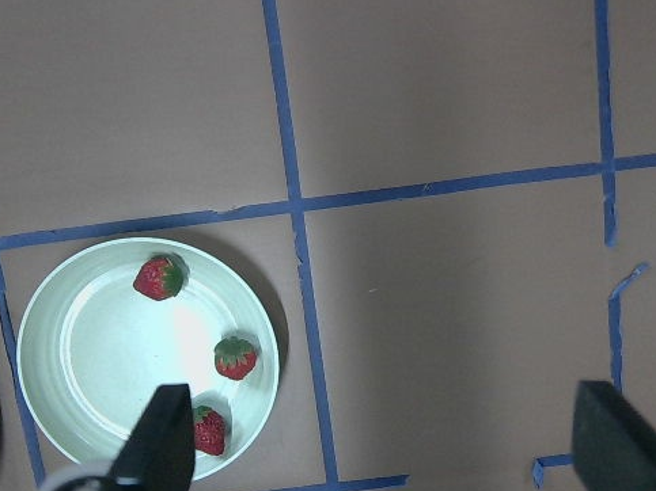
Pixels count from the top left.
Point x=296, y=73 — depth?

Close to 46.8 centimetres.

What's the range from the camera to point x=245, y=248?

Depth: 49.0 centimetres.

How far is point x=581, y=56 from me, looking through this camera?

Close to 46.4 centimetres.

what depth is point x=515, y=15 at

Close to 45.9 centimetres.

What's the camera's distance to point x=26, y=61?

The camera is 46.7 centimetres from point x=26, y=61.

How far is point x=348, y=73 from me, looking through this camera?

46.7 centimetres or so.

